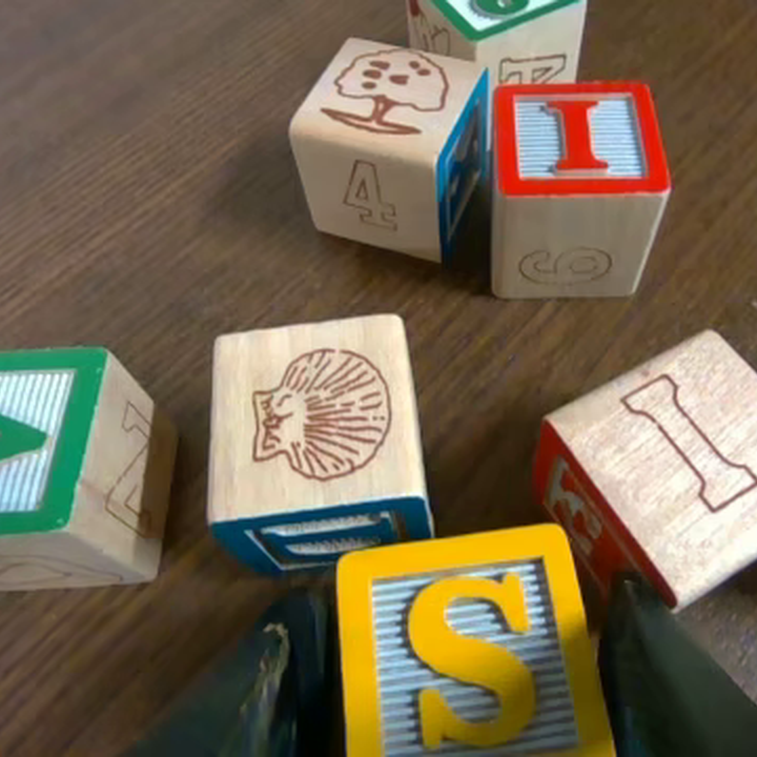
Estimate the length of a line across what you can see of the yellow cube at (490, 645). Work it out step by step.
True size ≈ 3.0 cm
Edge pixels: (343, 655), (587, 639)
Size in pixels = √((587 - 343)² + (655 - 639)²) = 245 px
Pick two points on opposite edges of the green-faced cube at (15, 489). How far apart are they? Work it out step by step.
True size ≈ 4.0 cm
Edge pixels: (15, 352), (15, 589)
Size in pixels = 589 - 352 = 237 px
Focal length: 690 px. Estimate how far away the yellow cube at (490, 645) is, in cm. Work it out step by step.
Distance from the camera = focal length · true size / size in pixels = 690 · 3.0 / 245 = 8.4 cm
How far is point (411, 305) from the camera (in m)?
0.145
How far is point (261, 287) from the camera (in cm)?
14.9
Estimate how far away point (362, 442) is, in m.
0.096
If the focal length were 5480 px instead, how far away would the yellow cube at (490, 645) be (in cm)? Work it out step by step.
Distance from the camera = focal length · true size / size in pixels = 5480 · 3.0 / 245 = 67.1 cm
